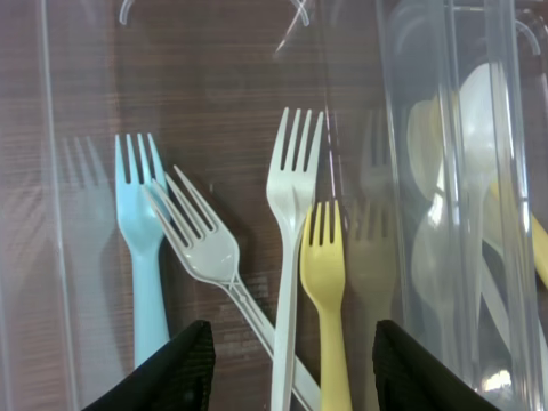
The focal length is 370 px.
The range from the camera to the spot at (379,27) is 21.6 cm.
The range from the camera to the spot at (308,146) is 20.7 cm.
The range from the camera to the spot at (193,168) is 20.1 cm.
